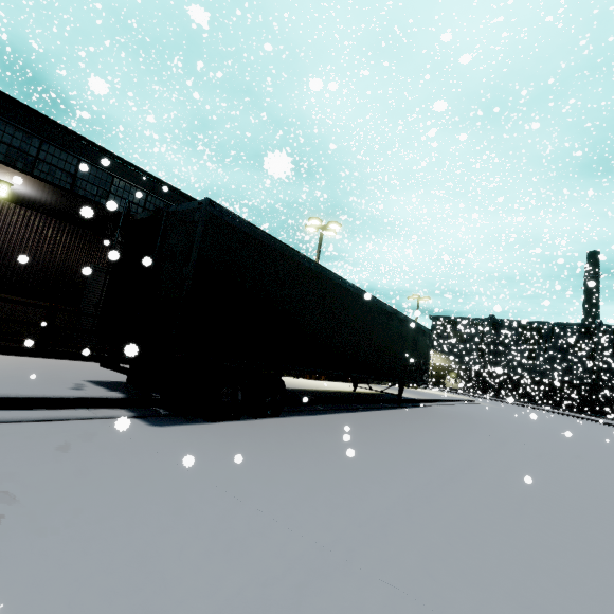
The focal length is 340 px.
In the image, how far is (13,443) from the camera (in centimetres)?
370

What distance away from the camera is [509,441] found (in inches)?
396

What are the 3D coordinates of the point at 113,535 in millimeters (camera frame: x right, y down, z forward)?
(-1352, 1598, 2386)

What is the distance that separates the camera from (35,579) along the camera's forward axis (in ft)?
6.10

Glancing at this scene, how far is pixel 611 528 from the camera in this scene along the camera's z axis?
4.20 m

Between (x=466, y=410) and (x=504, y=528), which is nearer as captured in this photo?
(x=504, y=528)

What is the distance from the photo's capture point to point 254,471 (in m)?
4.07

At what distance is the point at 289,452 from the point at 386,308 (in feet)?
28.1

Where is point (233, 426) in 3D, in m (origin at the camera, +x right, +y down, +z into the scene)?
(-1.34, 2.18, 6.21)

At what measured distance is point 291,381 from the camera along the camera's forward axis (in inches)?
625

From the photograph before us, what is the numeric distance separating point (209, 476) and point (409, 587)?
7.22 feet

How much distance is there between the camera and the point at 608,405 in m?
45.5

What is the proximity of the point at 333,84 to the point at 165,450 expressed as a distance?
6064 mm

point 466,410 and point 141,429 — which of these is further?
point 466,410

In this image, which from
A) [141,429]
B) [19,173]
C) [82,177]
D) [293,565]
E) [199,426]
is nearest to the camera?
[293,565]

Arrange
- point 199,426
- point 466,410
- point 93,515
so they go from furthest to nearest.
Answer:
point 466,410, point 199,426, point 93,515

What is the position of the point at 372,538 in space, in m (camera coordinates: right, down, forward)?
(0.56, 1.99, 2.94)

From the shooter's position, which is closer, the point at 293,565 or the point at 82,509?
the point at 293,565

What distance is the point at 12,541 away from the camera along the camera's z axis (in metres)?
2.13

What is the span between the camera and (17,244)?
1279 centimetres

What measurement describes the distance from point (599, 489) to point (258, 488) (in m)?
6.36

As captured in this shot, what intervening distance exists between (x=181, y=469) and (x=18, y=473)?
4.66 feet

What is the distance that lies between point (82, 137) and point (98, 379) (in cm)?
1016
